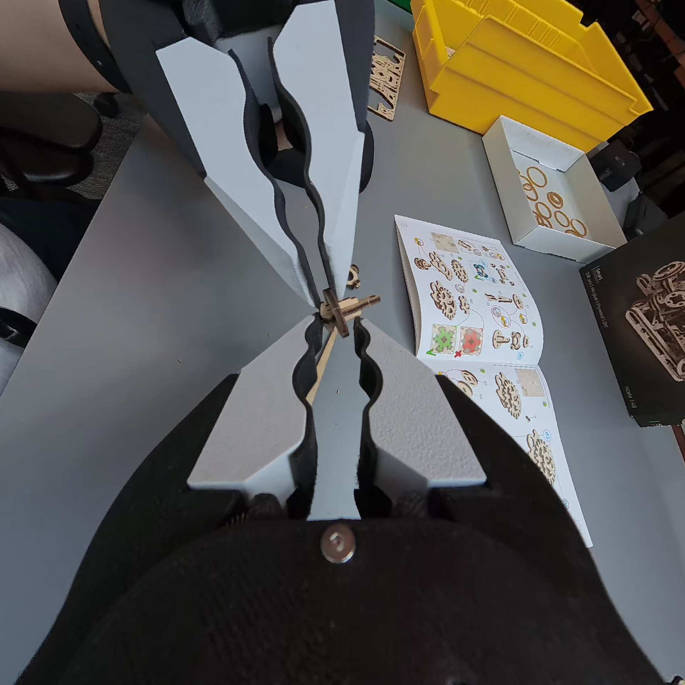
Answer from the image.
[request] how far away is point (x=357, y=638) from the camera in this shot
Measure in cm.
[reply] 4.0 cm
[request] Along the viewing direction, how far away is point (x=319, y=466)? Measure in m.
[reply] 0.187 m
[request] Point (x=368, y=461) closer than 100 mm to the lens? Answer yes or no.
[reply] Yes
